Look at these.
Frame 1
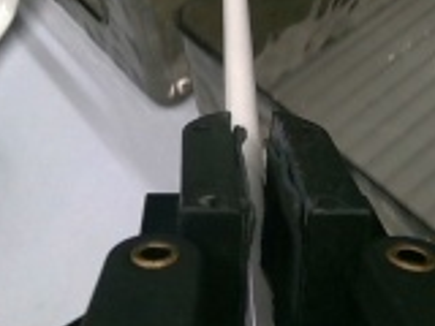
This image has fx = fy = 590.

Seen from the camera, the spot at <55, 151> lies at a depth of 27 cm.
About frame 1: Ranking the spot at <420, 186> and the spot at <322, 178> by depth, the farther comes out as the spot at <420, 186>.
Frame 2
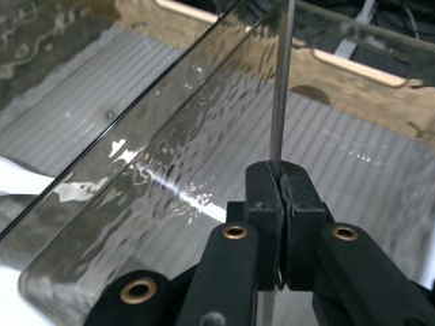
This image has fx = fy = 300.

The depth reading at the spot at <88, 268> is 18 cm.
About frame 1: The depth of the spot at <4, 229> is 25 cm.
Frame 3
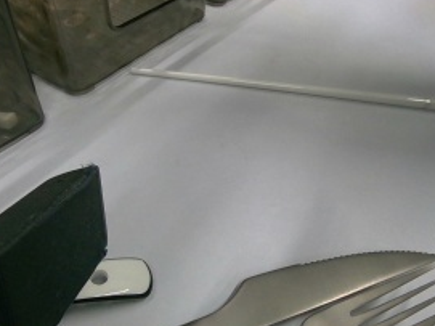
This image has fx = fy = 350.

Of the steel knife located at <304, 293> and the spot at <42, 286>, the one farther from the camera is the steel knife located at <304, 293>.
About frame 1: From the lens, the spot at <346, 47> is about 29 cm away.
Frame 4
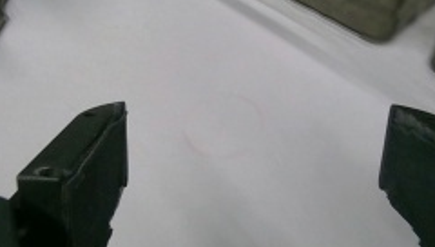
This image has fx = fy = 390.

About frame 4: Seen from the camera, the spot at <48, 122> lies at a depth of 21 cm.
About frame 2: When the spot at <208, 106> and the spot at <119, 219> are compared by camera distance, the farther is the spot at <208, 106>.
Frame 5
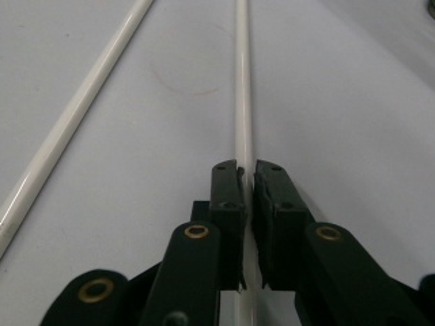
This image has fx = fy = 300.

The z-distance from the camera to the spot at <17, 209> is 11 cm.
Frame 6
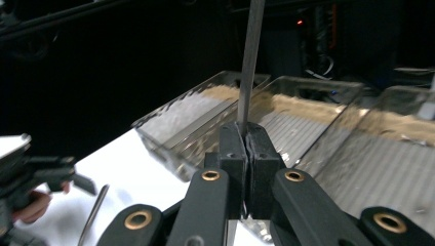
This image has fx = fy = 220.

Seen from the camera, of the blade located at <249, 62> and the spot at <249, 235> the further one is the spot at <249, 235>.
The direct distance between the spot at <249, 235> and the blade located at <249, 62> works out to 24 cm.
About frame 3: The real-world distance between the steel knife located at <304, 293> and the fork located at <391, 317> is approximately 4 cm.
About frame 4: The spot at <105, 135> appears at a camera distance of 8 cm.
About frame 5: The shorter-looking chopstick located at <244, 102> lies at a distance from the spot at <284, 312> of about 8 cm.
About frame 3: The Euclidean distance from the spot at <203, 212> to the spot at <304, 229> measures 5 cm.
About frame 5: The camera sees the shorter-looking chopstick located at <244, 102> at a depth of 12 cm.
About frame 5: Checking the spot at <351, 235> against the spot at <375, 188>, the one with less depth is the spot at <351, 235>.
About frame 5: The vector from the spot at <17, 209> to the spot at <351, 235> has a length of 11 cm.
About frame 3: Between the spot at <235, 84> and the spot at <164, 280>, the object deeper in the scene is the spot at <235, 84>.
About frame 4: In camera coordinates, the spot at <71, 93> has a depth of 22 cm.
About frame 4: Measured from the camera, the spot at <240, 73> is 21 cm away.
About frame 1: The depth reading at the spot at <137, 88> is 28 cm.
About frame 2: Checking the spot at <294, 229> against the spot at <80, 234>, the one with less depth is the spot at <294, 229>.
